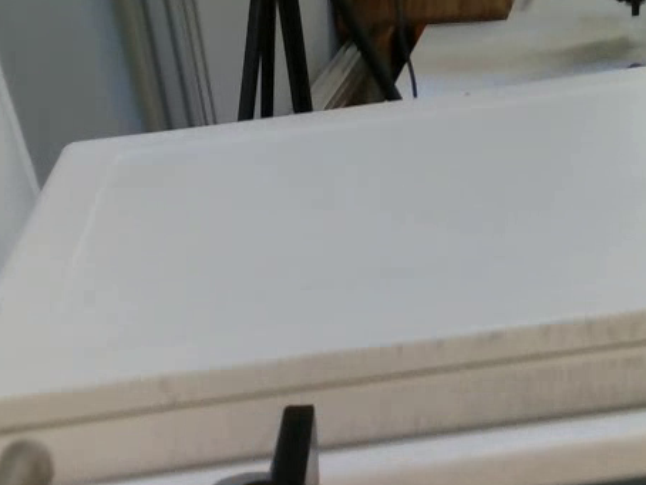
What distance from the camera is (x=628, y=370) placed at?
14.16 inches

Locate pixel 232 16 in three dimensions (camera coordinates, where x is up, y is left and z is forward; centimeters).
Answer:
(32.8, 13.1, 127.3)

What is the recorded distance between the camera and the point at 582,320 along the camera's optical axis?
13.78 inches

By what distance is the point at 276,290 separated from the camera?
0.400 meters

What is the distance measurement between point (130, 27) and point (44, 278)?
745mm

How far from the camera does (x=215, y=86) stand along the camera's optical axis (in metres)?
1.201

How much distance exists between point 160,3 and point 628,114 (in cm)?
72.0

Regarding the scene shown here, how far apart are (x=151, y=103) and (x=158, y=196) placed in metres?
0.672

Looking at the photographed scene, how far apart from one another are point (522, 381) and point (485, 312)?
0.033 meters

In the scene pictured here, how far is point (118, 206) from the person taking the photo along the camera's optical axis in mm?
508

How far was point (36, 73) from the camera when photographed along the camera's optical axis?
93.7cm

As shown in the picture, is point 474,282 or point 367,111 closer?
point 474,282

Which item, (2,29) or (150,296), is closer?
(150,296)

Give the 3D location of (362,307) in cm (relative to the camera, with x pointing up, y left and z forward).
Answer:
(-2.9, -1.7, 37.8)

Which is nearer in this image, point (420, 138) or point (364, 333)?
point (364, 333)

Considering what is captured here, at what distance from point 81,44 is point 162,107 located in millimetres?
156

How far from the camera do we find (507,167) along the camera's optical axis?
49.1cm

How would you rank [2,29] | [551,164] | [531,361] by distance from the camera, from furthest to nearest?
[2,29], [551,164], [531,361]

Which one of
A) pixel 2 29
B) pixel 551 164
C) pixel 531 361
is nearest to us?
pixel 531 361

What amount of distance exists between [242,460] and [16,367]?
0.338ft

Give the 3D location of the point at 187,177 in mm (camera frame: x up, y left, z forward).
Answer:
(40, 84, 537)

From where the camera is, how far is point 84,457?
362 mm

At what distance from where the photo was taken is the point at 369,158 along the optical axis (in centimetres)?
53.0
